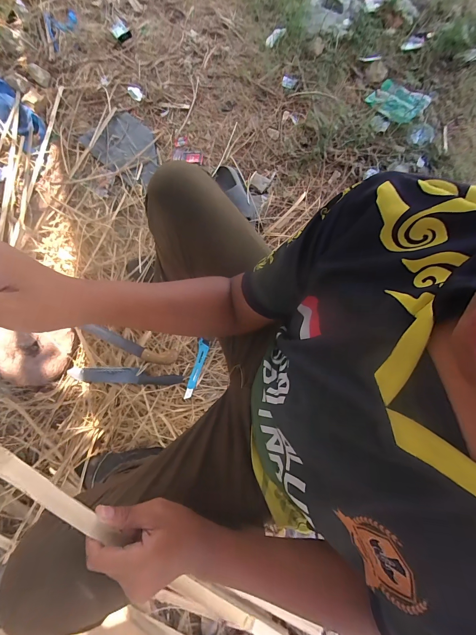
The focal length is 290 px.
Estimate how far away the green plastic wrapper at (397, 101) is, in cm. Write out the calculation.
Opposite edges: (381, 84), (420, 114)
True size across the line of sight ≈ 15.7 cm
Size in the image = sqrt((420 - 381)^2 + (114 - 84)^2) = 49 px
Distance = focal length * true size / size in the image = 290 * 15.7 / 49 = 92.9 cm
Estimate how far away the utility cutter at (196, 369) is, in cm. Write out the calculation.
Opposite edges: (204, 340), (188, 399)
True size across the line of sight ≈ 17.6 cm
Size in the image = sqrt((204 - 188)^2 + (399 - 340)^2) = 61 px
Distance = focal length * true size / size in the image = 290 * 17.6 / 61 = 83.7 cm
